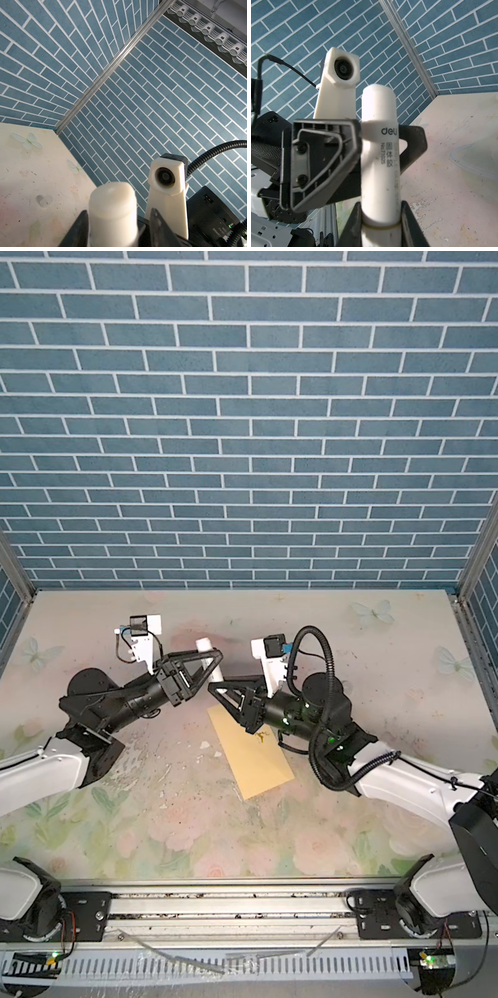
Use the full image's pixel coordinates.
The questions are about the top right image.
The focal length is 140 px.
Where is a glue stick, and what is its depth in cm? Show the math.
Pixel: (378, 159)
Endpoints: (361, 165), (399, 165)
Apparent size = 399 − 361 = 38 px
Physical size ≈ 2.3 cm
Depth = focal length × physical size ÷ apparent size = 140 × 2.3 ÷ 38 = 8.5 cm
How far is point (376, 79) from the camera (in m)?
0.680
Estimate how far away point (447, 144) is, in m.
0.457
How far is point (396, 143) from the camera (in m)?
0.083
